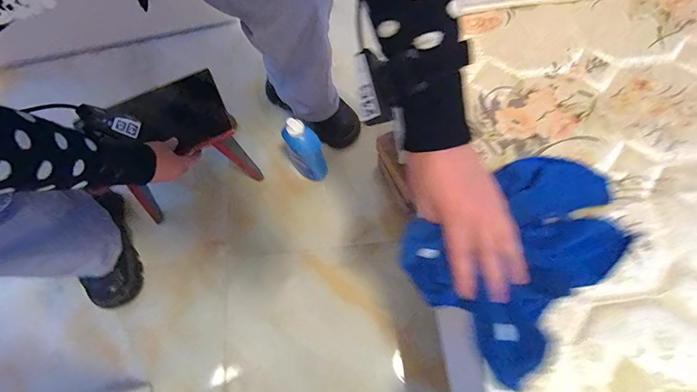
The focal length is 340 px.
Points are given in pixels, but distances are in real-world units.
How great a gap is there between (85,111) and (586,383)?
61.0cm

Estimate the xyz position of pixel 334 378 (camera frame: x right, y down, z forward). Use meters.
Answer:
(-0.026, 0.340, 0.639)

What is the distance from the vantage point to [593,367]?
30.1 cm

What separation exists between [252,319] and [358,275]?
23.5 cm

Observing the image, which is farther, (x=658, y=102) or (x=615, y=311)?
(x=658, y=102)

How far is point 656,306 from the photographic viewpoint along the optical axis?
319 millimetres

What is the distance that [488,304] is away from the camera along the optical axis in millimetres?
307

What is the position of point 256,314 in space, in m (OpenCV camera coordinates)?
(-0.188, 0.242, 0.701)

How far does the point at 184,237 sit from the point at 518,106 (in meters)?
0.705

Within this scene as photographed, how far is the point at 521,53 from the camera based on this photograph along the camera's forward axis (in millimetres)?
411

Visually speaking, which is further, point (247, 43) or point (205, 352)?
point (247, 43)

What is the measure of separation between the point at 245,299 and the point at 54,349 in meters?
0.388

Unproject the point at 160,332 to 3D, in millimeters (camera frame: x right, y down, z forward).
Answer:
(-389, 281, 707)

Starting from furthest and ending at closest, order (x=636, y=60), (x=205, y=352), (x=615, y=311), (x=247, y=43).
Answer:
(x=247, y=43)
(x=205, y=352)
(x=636, y=60)
(x=615, y=311)

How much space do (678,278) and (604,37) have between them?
28.9 centimetres

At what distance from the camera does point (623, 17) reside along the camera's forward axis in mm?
418

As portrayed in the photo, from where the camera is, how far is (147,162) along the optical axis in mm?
521

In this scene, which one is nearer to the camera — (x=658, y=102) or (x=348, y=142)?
(x=658, y=102)

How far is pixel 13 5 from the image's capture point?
0.194 m

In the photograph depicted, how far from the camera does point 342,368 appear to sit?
0.647 m

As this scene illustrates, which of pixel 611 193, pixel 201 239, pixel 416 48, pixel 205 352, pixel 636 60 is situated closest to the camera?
pixel 416 48

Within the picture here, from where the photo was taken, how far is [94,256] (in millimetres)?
619

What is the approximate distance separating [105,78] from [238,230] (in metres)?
0.581
